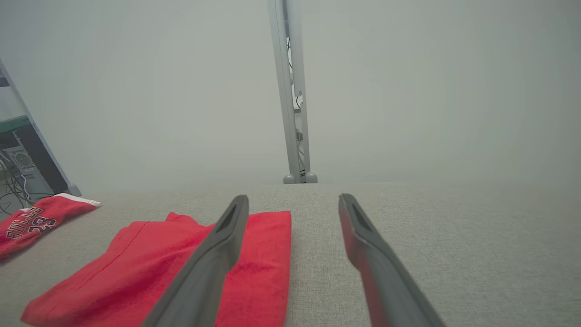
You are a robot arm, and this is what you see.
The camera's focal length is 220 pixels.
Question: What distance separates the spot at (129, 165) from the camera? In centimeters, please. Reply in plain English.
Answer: The spot at (129, 165) has a depth from the camera of 84.5 cm.

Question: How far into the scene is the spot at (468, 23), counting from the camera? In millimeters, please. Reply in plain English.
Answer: Along the camera's viewing axis, the spot at (468, 23) is 501 mm out.

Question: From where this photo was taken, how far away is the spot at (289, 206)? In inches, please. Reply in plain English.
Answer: Along the camera's viewing axis, the spot at (289, 206) is 14.0 in out.

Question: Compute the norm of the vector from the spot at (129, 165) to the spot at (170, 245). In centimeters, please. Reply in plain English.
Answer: As the crow flies, the spot at (129, 165) to the spot at (170, 245) is 78.8 cm.

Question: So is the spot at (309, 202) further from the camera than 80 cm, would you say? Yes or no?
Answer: no

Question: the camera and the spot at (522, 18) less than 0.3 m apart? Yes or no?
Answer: no

